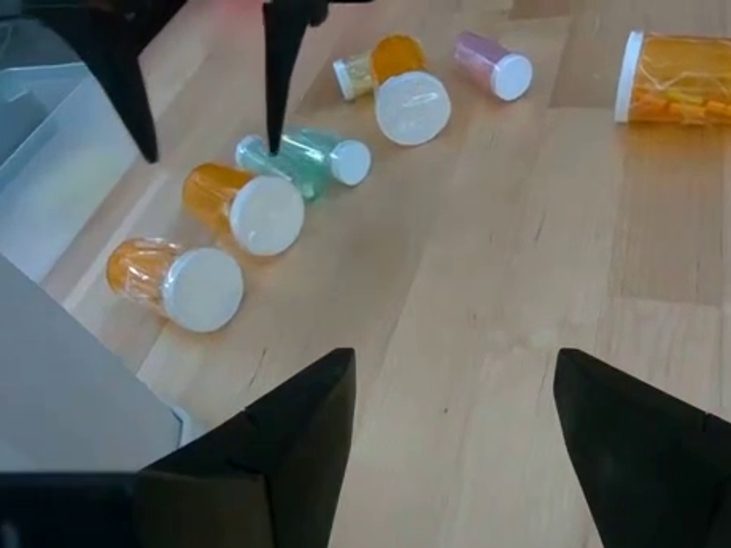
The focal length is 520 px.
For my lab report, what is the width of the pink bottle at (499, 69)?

The pink bottle at (499, 69): about 0.025 meters.

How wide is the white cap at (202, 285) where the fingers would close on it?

My estimate is 0.043 meters.

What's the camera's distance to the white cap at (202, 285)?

Maybe 0.273 meters.

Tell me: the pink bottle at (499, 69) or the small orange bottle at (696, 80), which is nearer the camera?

The small orange bottle is nearer the lens.

